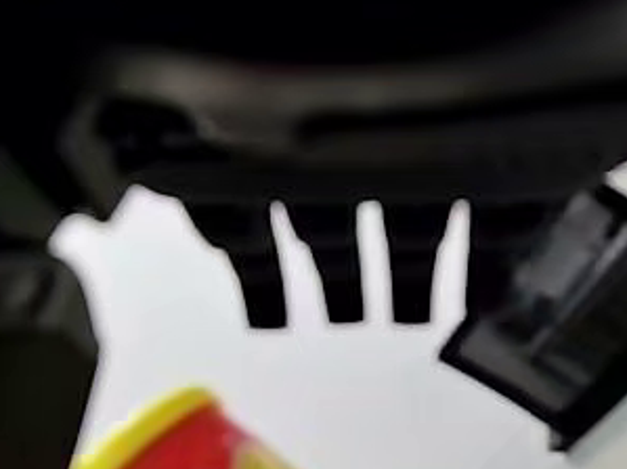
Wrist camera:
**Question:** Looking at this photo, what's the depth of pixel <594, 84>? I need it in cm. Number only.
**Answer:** 5.8

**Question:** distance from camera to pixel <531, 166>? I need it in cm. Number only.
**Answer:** 7.2

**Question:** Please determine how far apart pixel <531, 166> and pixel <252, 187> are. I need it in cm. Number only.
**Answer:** 3.5

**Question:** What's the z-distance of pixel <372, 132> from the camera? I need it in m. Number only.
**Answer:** 0.066

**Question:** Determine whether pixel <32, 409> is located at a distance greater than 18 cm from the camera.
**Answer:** no

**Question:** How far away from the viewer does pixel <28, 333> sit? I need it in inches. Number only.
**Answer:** 2.8

